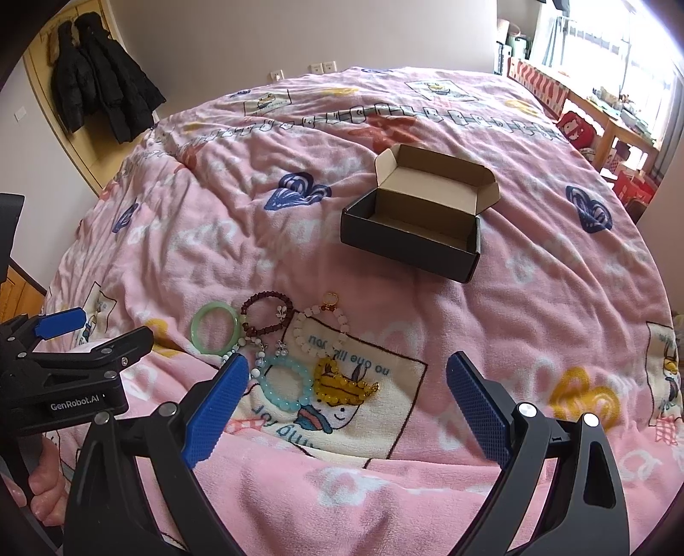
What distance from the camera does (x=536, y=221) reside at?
0.32 meters

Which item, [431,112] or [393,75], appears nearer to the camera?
[431,112]

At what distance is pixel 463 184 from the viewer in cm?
34.5

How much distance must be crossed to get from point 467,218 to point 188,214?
472 millimetres

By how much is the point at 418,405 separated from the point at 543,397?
0.14m

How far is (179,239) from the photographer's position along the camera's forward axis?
0.39 m

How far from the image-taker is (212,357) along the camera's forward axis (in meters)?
0.29

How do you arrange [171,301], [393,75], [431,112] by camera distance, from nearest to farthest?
1. [171,301]
2. [431,112]
3. [393,75]

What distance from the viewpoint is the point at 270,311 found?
1.046ft

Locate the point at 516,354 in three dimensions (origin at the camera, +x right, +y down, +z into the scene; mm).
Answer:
(188, 80, 234)

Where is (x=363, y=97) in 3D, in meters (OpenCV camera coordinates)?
(0.048, -0.475, 0.557)

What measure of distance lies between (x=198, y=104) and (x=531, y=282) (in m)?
2.46

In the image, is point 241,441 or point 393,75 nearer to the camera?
point 241,441

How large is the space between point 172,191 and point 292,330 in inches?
19.33

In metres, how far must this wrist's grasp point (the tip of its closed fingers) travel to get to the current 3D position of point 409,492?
0.13

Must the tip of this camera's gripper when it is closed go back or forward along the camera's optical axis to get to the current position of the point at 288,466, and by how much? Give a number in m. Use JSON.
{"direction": "forward", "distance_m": 0.031}

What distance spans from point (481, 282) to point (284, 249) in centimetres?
26.3

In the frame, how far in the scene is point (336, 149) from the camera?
477mm

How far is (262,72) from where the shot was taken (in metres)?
1.42

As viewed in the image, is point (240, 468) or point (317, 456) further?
point (317, 456)

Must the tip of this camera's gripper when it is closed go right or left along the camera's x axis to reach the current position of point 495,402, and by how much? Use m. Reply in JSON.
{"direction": "right", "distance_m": 0.049}

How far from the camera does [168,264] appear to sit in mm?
368

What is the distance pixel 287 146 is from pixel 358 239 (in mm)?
358

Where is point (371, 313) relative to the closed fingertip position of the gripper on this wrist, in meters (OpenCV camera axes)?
(0.030, 0.000, 0.167)

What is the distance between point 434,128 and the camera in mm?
455

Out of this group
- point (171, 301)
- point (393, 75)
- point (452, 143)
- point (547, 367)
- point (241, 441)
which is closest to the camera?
point (241, 441)

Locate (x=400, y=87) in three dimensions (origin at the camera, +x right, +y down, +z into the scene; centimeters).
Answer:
(17.2, -60.0, 63.3)
